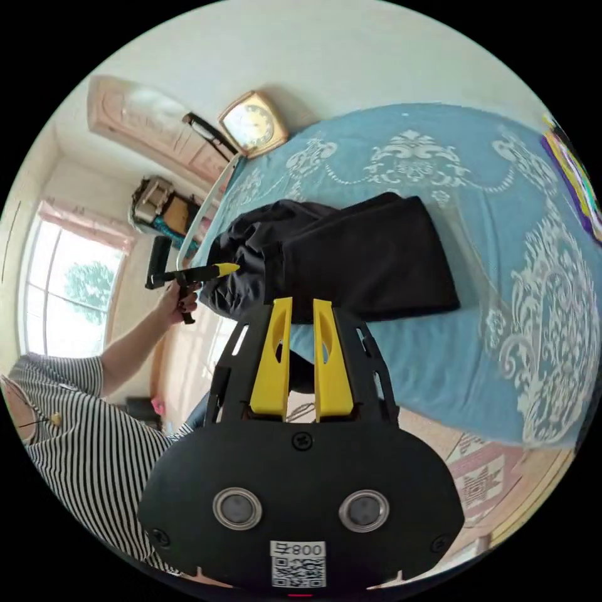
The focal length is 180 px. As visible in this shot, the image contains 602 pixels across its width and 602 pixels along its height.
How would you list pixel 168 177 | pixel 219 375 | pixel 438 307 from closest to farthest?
pixel 219 375 → pixel 438 307 → pixel 168 177

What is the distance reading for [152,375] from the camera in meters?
2.343

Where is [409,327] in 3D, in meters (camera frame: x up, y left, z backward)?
(-0.026, -0.141, -0.205)

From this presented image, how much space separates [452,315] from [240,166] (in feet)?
3.752

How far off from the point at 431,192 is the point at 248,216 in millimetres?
436

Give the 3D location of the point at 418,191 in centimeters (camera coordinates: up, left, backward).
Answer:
(20.9, -21.2, -23.7)

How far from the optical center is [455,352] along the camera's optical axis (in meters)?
0.158

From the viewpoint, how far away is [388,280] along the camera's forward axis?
0.757ft

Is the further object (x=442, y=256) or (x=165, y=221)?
(x=165, y=221)

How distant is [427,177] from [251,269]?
1.438 feet

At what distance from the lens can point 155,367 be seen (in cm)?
237.5

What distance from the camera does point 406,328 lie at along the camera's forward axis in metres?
0.207

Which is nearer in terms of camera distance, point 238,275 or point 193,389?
point 238,275

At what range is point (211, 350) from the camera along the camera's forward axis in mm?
1483

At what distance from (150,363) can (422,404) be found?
363.3 centimetres

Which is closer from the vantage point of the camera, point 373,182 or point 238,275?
point 373,182

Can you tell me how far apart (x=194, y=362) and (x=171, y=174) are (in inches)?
79.09

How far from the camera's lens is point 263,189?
1.894 feet

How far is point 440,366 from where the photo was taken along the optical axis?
165 mm

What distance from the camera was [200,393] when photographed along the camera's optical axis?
1.481 meters

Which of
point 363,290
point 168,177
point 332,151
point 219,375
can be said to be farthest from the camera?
point 168,177

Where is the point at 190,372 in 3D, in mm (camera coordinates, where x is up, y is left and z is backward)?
(-738, 1267, -1679)

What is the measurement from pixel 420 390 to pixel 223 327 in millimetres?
1495
